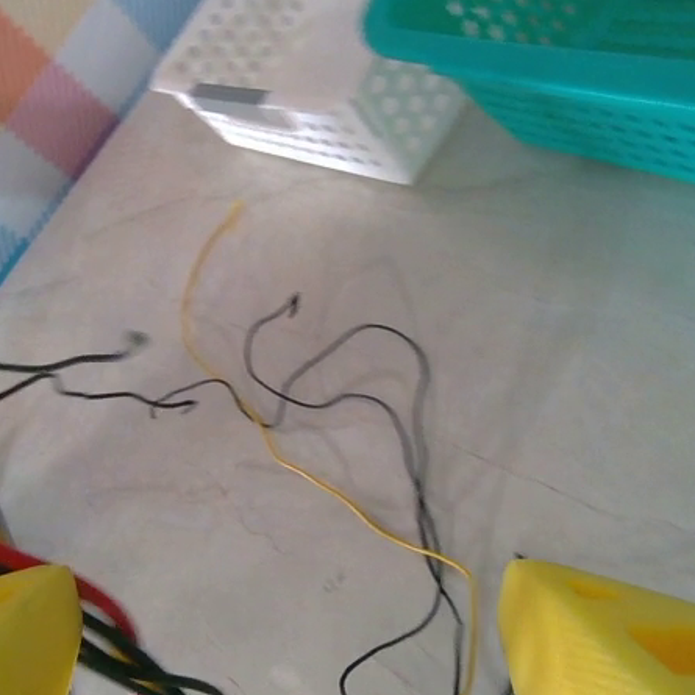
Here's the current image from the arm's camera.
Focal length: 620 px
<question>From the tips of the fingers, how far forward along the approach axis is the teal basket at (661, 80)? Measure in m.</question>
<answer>About 0.132 m, forward only.</answer>
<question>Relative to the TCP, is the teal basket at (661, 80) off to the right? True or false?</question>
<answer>true</answer>
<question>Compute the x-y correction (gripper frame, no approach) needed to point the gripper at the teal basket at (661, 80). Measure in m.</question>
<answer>The gripper should go 0.112 m to the right and 0.068 m up.</answer>
